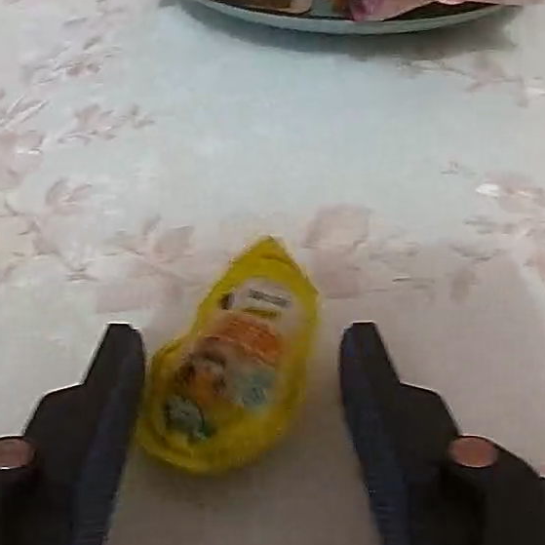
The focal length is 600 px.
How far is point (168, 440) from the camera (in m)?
0.102
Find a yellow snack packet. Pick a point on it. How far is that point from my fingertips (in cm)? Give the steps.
Where the fingertips would meet: pixel (250, 349), depth ≈ 12.9 cm
Yellow snack packet: pixel (235, 374), depth ≈ 10.4 cm
Forward = object depth - fingertip depth = 10.4 - 12.9 = -2.5 cm
Right of the fingertips ≈ -0.3 cm
Down from the fingertips ≈ -0.2 cm
Distance = √(forward² + right² + down²) = √((-2.5)² + (-0.3)² + (-0.2)²) = 2.5 cm
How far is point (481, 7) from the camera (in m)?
0.206
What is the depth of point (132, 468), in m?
0.115
